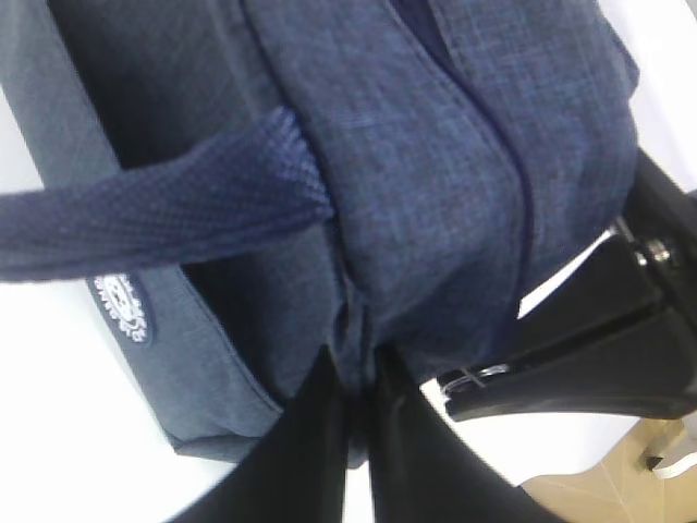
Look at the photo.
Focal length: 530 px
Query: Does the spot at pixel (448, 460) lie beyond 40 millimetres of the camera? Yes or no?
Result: yes
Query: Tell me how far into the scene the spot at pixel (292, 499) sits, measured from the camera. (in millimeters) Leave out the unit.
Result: 65
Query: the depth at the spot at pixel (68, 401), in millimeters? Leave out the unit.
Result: 207
